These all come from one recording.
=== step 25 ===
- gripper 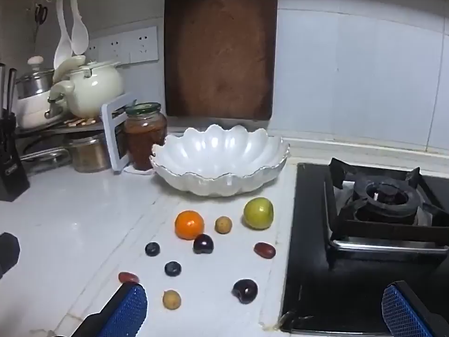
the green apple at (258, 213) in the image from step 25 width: 2 inches
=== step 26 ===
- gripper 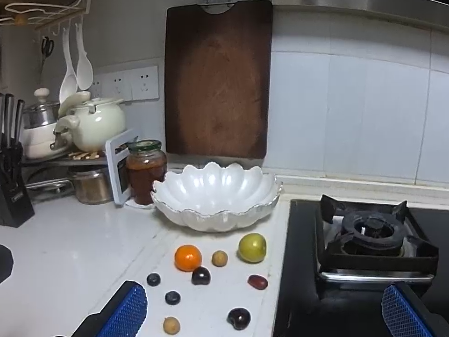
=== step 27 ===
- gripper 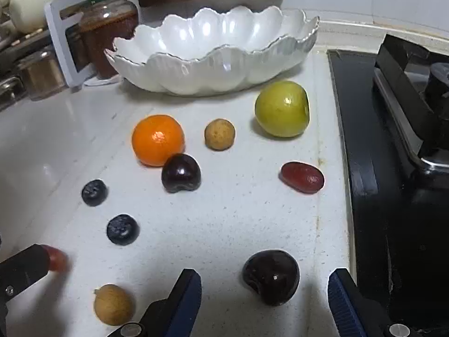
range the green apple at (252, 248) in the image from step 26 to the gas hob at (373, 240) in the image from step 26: 8 inches
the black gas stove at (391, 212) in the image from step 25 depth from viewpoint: 17 inches
